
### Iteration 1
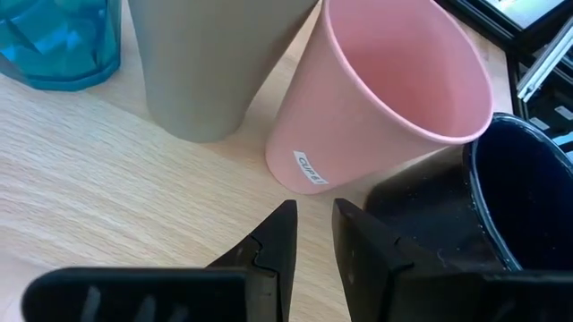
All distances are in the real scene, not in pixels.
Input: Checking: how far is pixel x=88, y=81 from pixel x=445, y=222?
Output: 19.6 cm
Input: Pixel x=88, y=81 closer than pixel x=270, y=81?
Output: yep
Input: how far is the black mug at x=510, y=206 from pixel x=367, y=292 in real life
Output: 16.5 cm

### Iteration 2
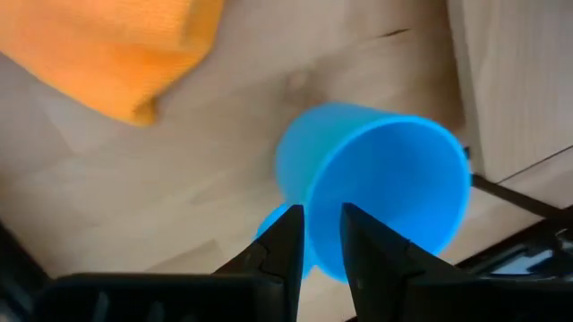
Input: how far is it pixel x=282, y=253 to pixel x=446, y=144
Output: 10.6 cm
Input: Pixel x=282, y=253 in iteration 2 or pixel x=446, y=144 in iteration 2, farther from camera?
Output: pixel x=446, y=144 in iteration 2
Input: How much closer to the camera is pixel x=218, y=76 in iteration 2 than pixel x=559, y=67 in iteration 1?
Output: 34.3 cm
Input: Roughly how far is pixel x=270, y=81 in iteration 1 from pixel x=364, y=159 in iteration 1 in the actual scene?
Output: 11.9 cm
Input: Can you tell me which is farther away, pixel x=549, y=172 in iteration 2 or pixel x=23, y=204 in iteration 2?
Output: pixel x=549, y=172 in iteration 2
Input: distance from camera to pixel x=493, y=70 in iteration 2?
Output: 17.8 cm
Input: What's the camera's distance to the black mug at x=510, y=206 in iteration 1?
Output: 18.2 cm
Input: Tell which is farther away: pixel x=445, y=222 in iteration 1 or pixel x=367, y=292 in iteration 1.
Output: pixel x=445, y=222 in iteration 1
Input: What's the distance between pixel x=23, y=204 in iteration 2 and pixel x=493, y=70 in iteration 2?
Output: 30.0 cm
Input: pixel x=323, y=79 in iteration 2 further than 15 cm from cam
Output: yep
